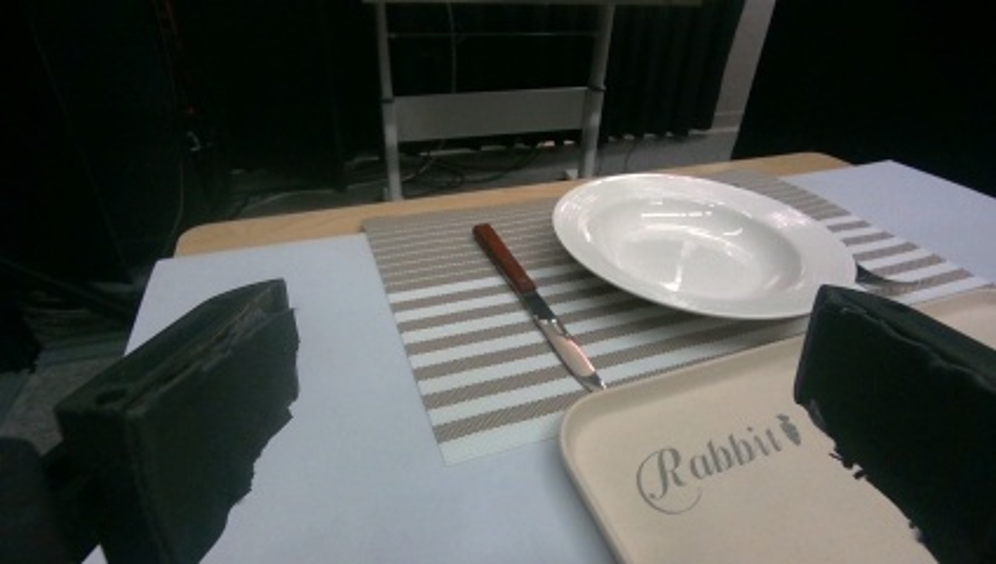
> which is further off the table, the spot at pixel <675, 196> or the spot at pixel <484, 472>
spot at pixel <675, 196>
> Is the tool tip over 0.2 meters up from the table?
no
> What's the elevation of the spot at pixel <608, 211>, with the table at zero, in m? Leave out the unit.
0.025
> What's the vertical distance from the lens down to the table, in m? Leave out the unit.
0.208
